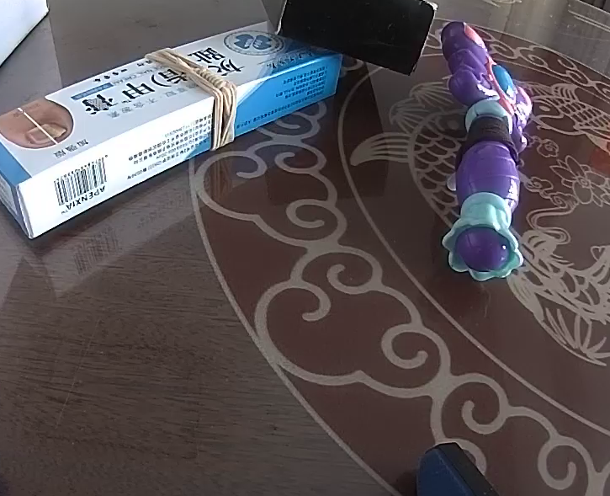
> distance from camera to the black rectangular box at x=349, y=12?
0.182 m
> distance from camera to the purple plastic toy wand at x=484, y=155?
0.167 m
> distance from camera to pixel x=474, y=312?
0.154 m
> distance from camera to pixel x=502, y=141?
0.176 m
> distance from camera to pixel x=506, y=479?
0.119 m
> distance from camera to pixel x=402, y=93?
0.235 m
